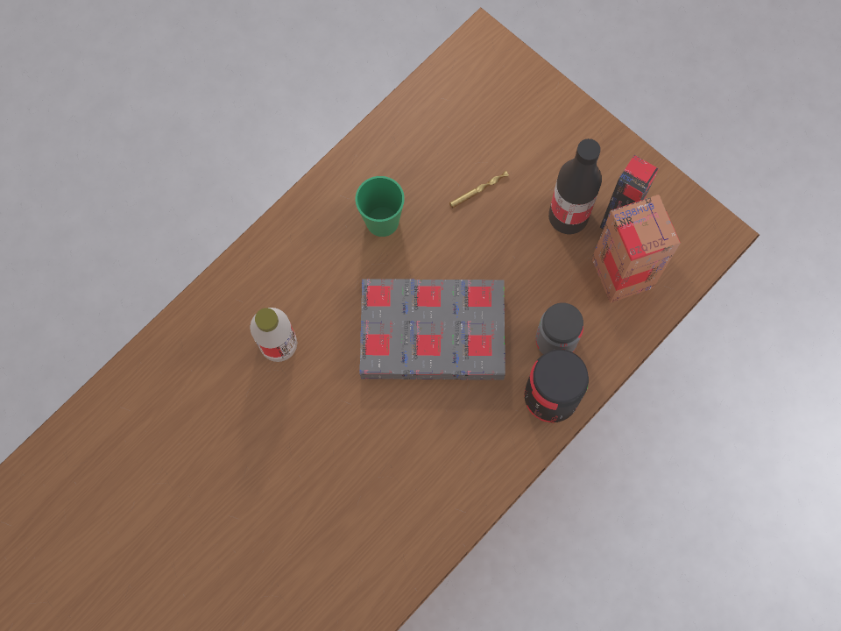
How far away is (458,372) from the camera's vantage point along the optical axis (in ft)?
5.218

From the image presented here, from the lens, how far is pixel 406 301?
1621 mm

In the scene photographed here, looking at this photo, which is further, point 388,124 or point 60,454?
point 388,124

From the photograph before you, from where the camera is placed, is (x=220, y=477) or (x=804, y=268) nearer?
(x=220, y=477)

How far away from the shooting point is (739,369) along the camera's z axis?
7.403 feet

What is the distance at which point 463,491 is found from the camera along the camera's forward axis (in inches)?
62.01

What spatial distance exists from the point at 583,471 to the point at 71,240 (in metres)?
1.144

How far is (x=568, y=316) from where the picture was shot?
154.7 centimetres

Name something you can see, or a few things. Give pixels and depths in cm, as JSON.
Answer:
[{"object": "bottle", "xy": [576, 189], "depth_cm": 153.7}]

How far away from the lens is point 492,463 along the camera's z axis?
62.43 inches

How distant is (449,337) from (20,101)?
132.7 cm

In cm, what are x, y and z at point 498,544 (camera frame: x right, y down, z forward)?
(14.8, 43.7, 216.4)

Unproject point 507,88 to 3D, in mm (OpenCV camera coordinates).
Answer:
(134, -351, 1752)

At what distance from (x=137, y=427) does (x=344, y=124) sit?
1020 mm

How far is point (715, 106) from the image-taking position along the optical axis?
242.2 cm

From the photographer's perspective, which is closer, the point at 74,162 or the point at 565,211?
the point at 565,211

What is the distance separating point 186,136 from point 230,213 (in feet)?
0.671

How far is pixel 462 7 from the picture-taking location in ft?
8.194
